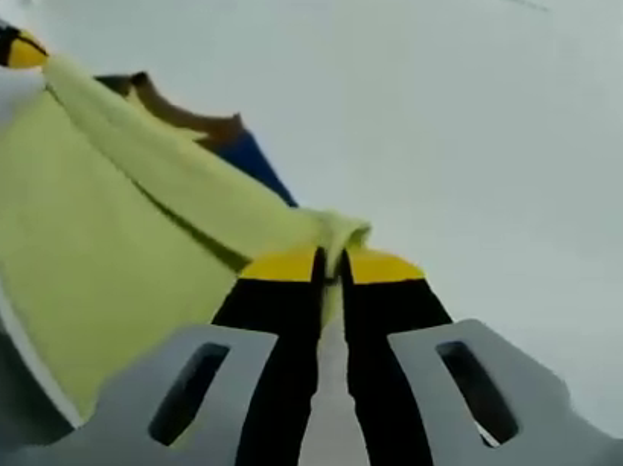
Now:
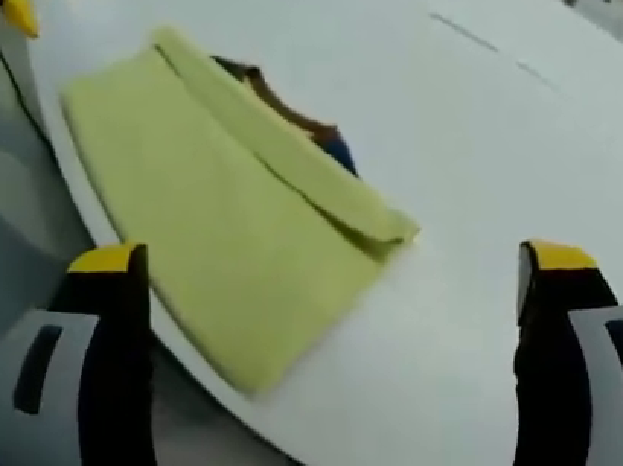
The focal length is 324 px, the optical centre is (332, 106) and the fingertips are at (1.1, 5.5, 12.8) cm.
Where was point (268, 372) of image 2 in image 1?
out of view
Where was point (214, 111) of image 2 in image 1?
[91, 139]
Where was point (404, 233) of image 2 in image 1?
[330, 240]
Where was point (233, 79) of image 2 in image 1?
[114, 95]
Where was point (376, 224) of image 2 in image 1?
[275, 238]
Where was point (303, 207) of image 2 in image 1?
[178, 233]
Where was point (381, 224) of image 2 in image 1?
[284, 236]
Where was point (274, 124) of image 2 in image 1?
[152, 134]
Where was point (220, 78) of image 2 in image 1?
[97, 98]
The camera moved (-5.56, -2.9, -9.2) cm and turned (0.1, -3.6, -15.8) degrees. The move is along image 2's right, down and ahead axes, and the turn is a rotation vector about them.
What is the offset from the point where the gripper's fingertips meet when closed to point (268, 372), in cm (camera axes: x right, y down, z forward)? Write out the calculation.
Same point in image 1: out of view, so can't triangulate
Depth ≈ 14.7 cm
Right of the camera ≈ -4.0 cm
Down from the camera ≈ 16.5 cm
From the fingertips = (right, down, depth) - fingertips = (-4.0, 16.5, 14.7) - (1.1, 5.5, 12.8) = (-5.1, 11.0, 1.9) cm
Would the fingertips close on that exact spot? no
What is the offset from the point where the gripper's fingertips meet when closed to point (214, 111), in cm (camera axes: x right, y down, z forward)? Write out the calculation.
Same point in image 1: (91, 139)
Lens distortion: too large to triangulate
Depth ≈ 30.4 cm
Right of the camera ≈ -11.6 cm
Down from the camera ≈ 0.6 cm
From the fingertips = (right, down, depth) - fingertips = (-11.6, 0.6, 30.4) - (1.1, 5.5, 12.8) = (-12.7, -4.9, 17.6) cm
Would the fingertips close on that exact spot? no
